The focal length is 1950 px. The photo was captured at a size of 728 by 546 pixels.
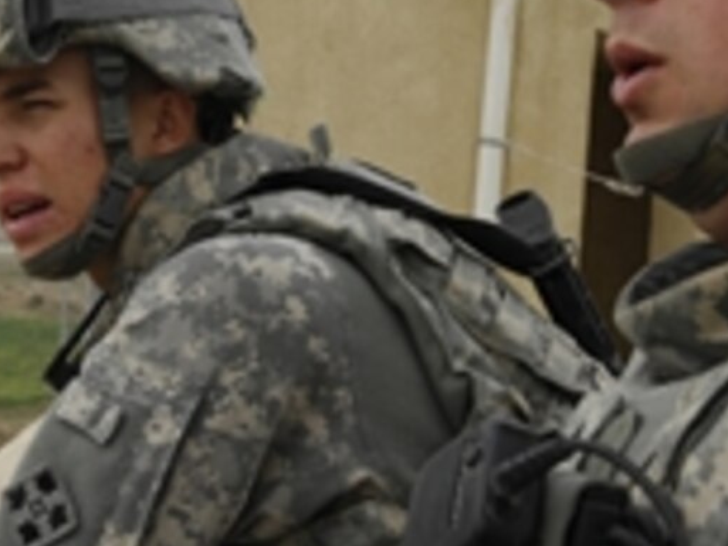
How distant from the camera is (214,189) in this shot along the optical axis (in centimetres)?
340

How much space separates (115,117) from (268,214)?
21.1 inches

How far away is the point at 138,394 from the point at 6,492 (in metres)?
0.23

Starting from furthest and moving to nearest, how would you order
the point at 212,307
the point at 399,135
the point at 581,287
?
the point at 399,135
the point at 581,287
the point at 212,307

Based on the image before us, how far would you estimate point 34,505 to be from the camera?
8.87 ft

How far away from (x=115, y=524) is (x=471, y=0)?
512 centimetres

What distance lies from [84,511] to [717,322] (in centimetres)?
129

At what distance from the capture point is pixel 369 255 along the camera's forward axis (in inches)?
112

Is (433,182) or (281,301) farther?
(433,182)

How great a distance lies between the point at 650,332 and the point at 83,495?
121 centimetres

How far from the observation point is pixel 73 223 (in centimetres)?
333

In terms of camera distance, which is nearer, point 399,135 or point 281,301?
point 281,301

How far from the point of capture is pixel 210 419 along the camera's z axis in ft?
8.91

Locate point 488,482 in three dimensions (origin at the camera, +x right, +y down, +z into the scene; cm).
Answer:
(10, 16, 152)

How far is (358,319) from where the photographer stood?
111 inches

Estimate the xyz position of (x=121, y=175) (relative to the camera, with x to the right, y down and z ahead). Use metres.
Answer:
(-0.41, -0.17, 3.32)

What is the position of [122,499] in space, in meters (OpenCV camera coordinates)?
(-0.33, 0.31, 2.66)

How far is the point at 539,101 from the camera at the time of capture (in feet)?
24.9

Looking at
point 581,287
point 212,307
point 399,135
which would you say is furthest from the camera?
point 399,135

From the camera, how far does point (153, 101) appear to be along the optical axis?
3.41 m

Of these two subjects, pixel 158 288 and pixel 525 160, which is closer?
pixel 158 288

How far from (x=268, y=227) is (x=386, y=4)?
4.73 metres

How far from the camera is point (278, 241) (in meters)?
2.84
